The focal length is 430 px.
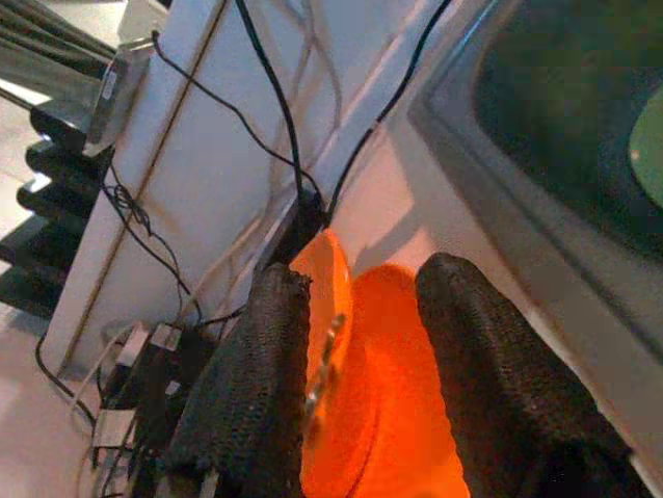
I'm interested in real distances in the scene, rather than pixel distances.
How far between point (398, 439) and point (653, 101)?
0.342 meters

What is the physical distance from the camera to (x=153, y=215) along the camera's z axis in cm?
52.0

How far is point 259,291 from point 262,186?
0.412 meters

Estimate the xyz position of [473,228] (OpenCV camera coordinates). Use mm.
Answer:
(77, -11, 225)

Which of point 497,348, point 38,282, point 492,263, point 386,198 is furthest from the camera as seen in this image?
point 38,282

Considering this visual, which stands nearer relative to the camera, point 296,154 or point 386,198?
point 386,198

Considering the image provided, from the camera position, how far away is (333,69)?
428 mm

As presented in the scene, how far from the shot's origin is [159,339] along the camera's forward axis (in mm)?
551

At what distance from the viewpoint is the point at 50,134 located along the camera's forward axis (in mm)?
494

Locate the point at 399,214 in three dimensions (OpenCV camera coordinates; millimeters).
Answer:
(52, -26, 318)

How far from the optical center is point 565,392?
0.060 meters

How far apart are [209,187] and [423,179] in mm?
282

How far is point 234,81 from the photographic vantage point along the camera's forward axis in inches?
16.55

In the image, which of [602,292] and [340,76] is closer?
[602,292]

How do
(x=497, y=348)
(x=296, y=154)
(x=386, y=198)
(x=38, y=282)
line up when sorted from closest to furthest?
(x=497, y=348) < (x=386, y=198) < (x=296, y=154) < (x=38, y=282)

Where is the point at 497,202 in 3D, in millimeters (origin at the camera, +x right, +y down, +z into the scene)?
(87, -24, 219)

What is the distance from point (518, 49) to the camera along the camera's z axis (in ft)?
1.057

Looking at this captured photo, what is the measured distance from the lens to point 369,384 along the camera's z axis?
0.730 ft

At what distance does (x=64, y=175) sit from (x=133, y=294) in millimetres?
180

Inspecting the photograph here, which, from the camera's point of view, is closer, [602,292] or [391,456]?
[602,292]

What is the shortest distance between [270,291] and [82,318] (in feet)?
2.058

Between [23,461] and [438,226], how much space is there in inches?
24.60

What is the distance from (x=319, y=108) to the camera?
44.9cm
